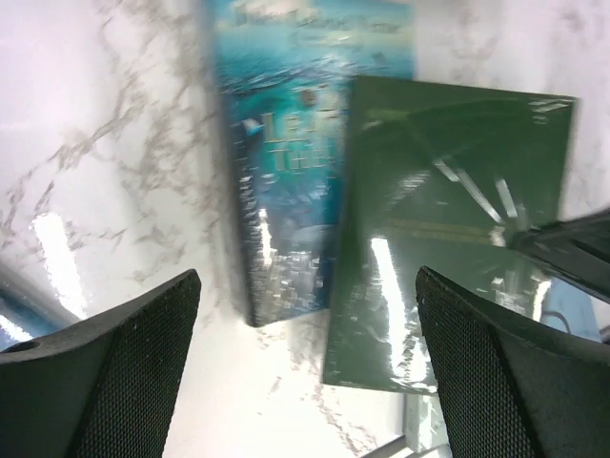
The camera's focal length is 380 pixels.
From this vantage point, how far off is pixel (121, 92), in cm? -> 22.6 cm
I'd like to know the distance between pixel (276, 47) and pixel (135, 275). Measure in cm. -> 17.2 cm
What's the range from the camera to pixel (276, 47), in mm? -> 237 mm
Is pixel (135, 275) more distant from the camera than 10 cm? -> yes
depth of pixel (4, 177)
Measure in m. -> 0.206 m
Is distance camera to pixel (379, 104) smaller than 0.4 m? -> yes
